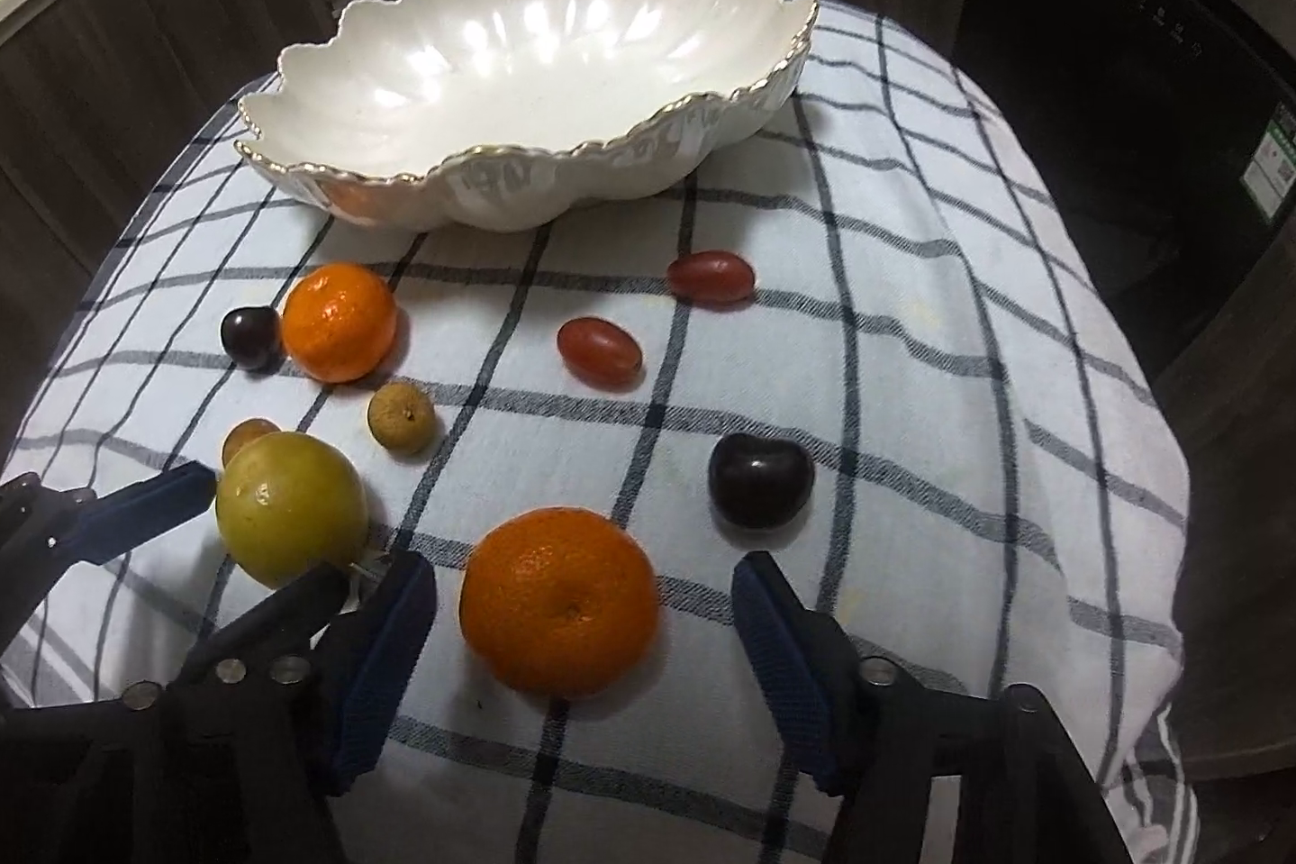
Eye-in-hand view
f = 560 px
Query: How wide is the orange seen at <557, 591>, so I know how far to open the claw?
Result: The real-world width of the orange seen at <557, 591> is close to 4.4 centimeters.
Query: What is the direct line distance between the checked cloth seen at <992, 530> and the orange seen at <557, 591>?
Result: In the real scene, the checked cloth seen at <992, 530> and the orange seen at <557, 591> are separated by 12.5 centimeters, point to point.
